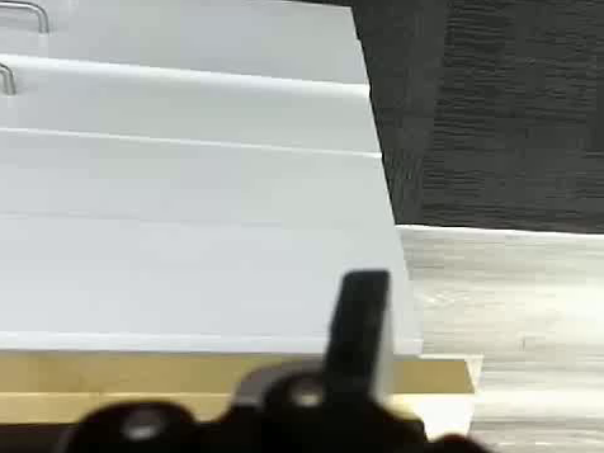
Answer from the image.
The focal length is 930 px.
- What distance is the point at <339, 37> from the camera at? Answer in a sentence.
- The z-distance from the camera to the point at <339, 37> is 113.4 cm.
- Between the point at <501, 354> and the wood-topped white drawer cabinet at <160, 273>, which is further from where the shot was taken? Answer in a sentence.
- Comparing how far the wood-topped white drawer cabinet at <160, 273> and the point at <501, 354> are from the camera, the farther is the point at <501, 354>.
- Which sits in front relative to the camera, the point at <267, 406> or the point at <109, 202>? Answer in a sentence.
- From the camera's viewpoint, the closer of the point at <267, 406> and the point at <109, 202> is the point at <267, 406>.
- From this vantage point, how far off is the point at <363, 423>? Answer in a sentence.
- The z-distance from the camera to the point at <363, 423> is 11.1 cm.
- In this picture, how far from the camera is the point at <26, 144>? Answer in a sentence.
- The estimated depth of the point at <26, 144> from the camera is 82.8 cm.
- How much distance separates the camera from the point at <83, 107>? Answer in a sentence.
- The point at <83, 107> lies at roughly 89.9 cm from the camera.
